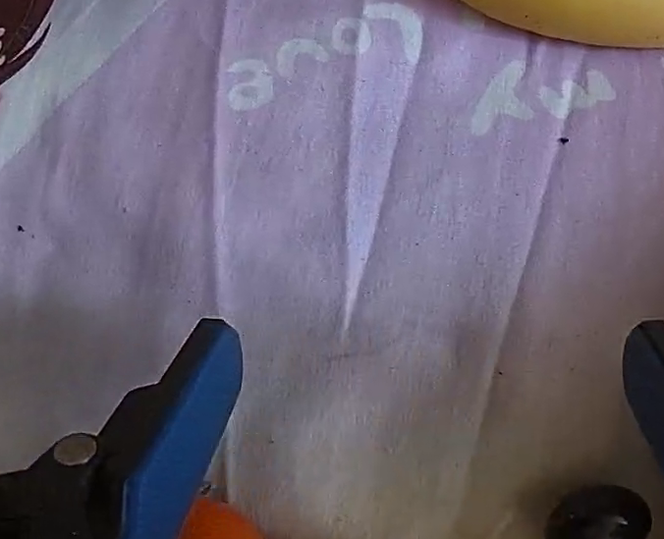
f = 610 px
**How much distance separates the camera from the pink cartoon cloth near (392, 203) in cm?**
15.3 cm

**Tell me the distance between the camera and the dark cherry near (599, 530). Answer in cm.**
12.7 cm

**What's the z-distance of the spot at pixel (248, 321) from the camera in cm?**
15.3 cm

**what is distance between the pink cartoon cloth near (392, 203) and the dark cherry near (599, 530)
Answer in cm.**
9.9 cm

